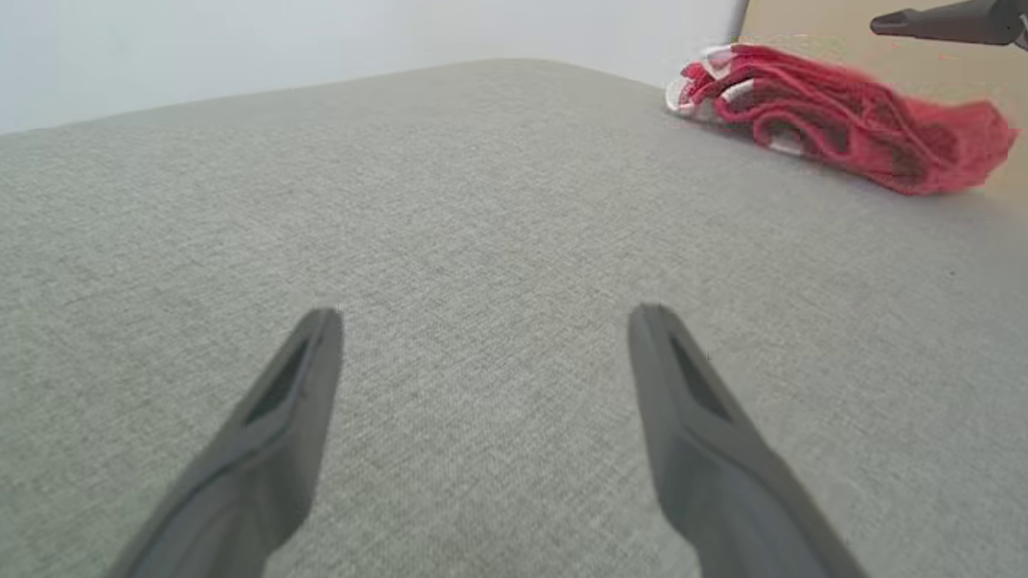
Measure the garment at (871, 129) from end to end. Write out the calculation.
True span ≈ 18.8 cm
Opposite edges: (679, 80), (1003, 163)
Span in the image = √((1003 - 679)² + (163 - 80)²) = 334 px
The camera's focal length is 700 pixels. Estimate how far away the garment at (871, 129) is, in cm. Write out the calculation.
Depth = focal length × true span / span in the image = 700 × 18.8 / 334 = 39.4 cm
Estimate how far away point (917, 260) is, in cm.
30.3
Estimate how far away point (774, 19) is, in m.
1.190
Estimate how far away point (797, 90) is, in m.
0.391
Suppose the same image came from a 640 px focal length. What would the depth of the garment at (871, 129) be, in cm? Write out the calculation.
Depth = focal length × true span / span in the image = 640 × 18.8 / 334 = 36.0 cm
